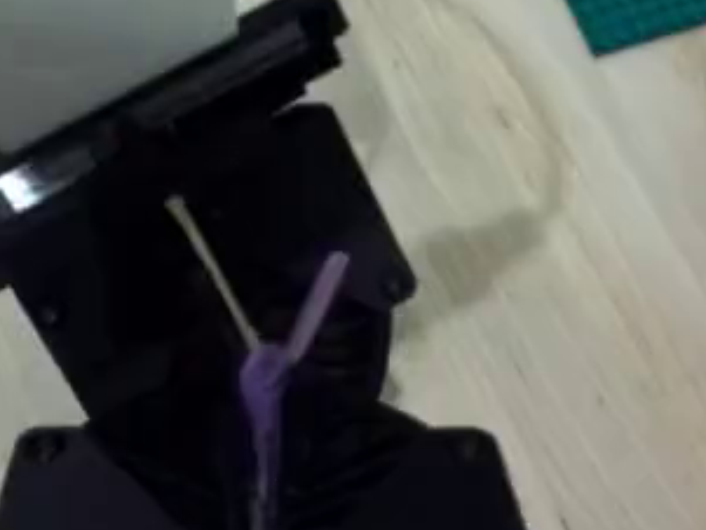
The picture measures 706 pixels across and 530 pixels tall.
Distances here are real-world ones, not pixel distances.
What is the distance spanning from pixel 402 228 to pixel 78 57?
0.684 feet

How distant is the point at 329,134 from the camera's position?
0.208m

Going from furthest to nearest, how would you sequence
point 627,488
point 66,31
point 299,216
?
1. point 627,488
2. point 299,216
3. point 66,31

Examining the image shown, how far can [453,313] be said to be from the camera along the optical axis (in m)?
0.340

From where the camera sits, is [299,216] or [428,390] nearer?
[299,216]

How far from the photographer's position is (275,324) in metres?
0.211

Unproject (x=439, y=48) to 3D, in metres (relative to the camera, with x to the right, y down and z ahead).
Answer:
(0.036, -0.092, 0.379)

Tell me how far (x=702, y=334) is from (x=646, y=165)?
72 mm

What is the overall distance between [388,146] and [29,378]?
0.565ft

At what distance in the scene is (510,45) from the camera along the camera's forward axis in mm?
382

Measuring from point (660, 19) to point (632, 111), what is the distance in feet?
0.143

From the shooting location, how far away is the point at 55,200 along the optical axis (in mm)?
176

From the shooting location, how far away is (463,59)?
37.8 cm

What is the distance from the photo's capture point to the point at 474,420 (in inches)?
12.84

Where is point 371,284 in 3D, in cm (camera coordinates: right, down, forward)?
(0.4, 0.5, 21.8)

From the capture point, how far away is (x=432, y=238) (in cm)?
34.9

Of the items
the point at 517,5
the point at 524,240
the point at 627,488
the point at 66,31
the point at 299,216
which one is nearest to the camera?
the point at 66,31

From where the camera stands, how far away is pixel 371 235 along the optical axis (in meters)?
0.216

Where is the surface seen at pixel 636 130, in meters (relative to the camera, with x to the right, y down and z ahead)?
(0.115, -0.055, 0.372)

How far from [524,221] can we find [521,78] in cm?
6.5

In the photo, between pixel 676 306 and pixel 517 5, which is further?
pixel 517 5

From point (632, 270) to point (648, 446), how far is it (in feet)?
0.225
